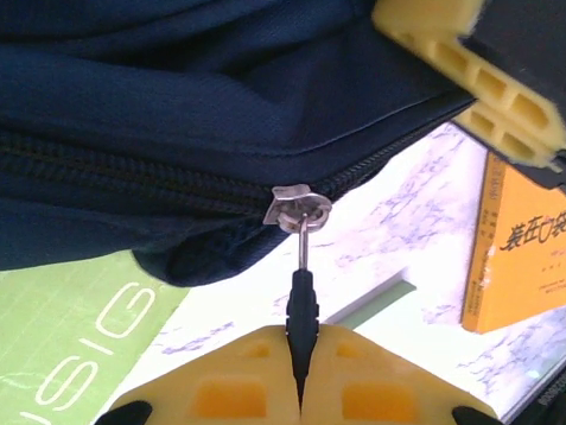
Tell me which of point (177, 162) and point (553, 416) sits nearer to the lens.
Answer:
point (177, 162)
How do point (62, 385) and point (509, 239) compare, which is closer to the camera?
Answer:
point (62, 385)
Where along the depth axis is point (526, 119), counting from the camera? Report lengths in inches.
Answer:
4.3 inches
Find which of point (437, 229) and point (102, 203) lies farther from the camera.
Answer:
point (437, 229)
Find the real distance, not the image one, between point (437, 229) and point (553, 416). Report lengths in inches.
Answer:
9.0 inches
